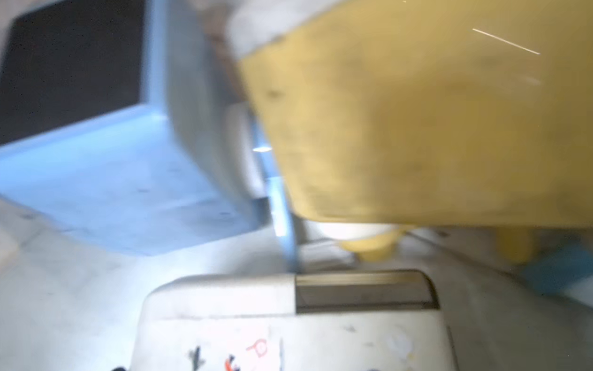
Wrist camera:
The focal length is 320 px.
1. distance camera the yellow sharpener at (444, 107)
7 cm.
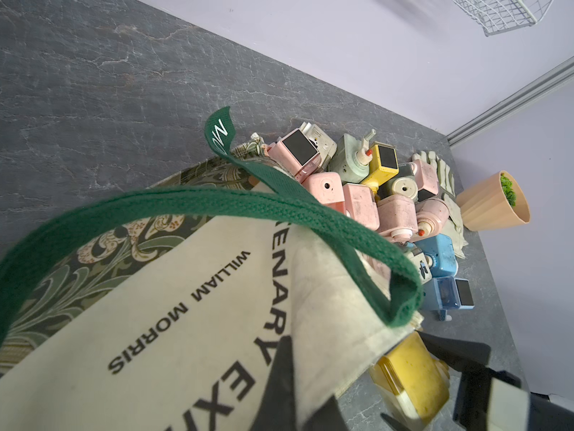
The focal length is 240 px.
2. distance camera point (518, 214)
61 cm.
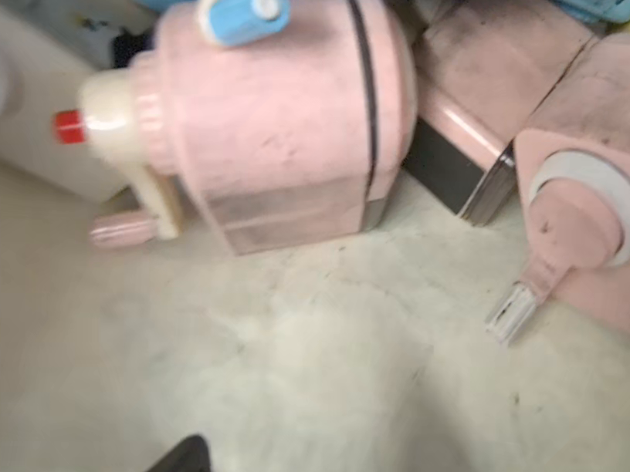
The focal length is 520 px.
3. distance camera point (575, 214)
13 cm.
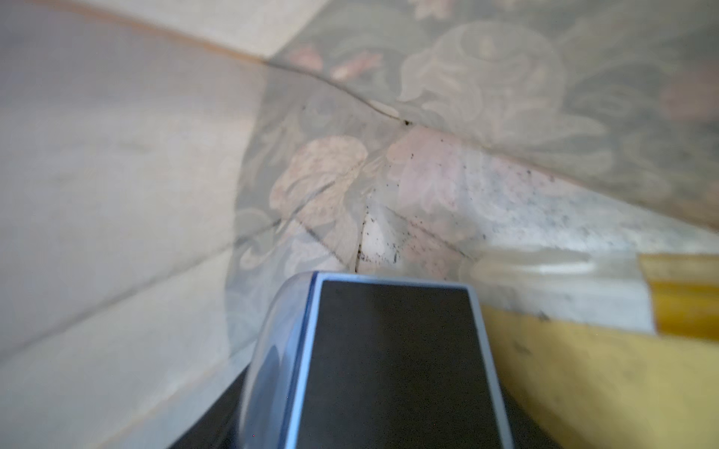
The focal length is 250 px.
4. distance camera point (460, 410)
6 cm.
